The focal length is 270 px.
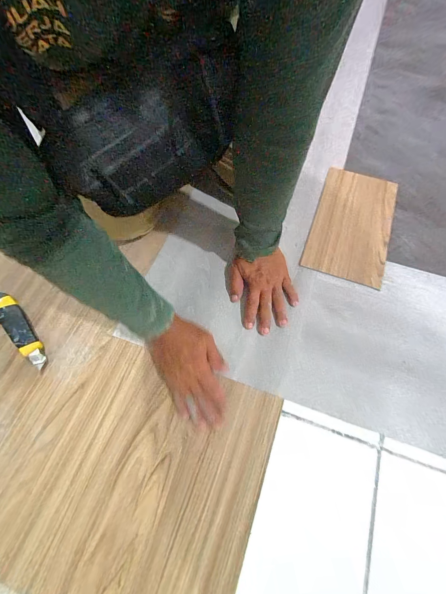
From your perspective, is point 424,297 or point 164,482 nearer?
point 164,482

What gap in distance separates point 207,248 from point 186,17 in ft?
1.120

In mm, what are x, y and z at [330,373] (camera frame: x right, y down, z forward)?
(177, 124, 446)

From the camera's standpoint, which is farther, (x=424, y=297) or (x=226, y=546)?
(x=424, y=297)

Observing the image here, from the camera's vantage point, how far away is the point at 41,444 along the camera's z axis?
426mm

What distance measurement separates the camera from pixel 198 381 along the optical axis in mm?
413

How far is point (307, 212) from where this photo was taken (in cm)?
56.1

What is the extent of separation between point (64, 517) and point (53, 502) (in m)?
0.026

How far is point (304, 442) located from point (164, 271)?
375 mm

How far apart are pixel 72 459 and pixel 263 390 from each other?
293 mm

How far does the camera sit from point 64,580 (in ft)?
1.200

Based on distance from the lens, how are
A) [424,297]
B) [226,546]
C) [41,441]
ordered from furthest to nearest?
[424,297]
[41,441]
[226,546]

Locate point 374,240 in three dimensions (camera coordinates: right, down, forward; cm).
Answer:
(30.5, -11.5, 52.7)

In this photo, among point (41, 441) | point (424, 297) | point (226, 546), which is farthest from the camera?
point (424, 297)

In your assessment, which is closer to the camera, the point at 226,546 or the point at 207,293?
the point at 226,546

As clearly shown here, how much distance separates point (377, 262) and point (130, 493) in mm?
550

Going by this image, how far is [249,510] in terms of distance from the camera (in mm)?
378

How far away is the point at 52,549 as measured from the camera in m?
0.377

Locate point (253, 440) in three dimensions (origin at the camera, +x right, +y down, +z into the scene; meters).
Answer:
(0.045, 0.209, 0.411)

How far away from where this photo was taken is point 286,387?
0.433 m

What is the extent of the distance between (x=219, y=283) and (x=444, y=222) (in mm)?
495

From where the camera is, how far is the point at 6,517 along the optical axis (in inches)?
15.55

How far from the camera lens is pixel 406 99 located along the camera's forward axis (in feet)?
2.415
